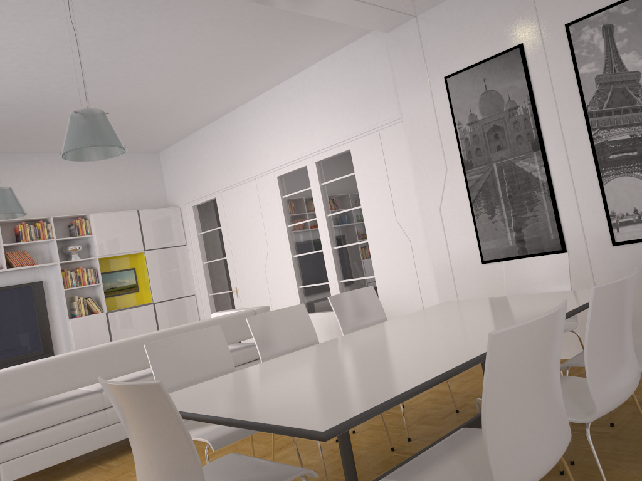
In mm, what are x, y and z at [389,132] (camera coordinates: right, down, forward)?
(733, -1031, 5937)

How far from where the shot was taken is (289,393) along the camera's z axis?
2080 millimetres

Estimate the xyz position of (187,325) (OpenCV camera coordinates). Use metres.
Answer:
(-1.14, 0.82, 4.74)

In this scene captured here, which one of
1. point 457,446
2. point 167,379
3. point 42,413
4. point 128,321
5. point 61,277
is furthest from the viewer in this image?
point 128,321

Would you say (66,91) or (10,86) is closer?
(10,86)

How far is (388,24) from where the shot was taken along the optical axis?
17.8 feet

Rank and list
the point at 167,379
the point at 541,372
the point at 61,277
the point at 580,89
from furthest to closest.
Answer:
1. the point at 61,277
2. the point at 580,89
3. the point at 167,379
4. the point at 541,372

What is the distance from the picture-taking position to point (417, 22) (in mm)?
5369

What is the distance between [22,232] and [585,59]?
23.2 feet

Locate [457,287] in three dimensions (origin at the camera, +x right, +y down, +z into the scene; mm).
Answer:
(1307, 565, 5329)

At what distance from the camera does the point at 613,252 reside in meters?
4.29

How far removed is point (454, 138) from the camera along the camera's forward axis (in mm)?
5197

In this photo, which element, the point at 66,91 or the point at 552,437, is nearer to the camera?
the point at 552,437

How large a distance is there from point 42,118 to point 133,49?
2.17 m

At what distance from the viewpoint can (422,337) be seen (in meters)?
2.74

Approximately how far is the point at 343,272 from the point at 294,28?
2827mm

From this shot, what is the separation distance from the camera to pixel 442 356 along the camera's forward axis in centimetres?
222

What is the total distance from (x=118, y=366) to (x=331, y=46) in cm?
401

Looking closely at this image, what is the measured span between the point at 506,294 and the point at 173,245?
624 cm

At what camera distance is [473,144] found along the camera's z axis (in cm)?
504

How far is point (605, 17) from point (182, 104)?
4976 mm

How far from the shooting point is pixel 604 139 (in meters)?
4.24

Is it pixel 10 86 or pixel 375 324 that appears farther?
pixel 10 86
